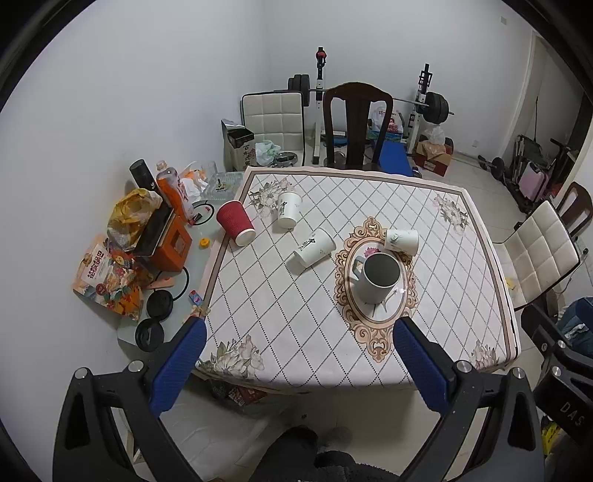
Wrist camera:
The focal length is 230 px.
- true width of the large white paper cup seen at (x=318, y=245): 5.6 centimetres
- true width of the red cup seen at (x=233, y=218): 7.2 centimetres
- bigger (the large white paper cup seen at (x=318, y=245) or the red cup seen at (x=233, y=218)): The red cup
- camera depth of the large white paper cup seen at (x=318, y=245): 52.7 centimetres
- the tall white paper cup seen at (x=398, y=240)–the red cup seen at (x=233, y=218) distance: 42.6 centimetres
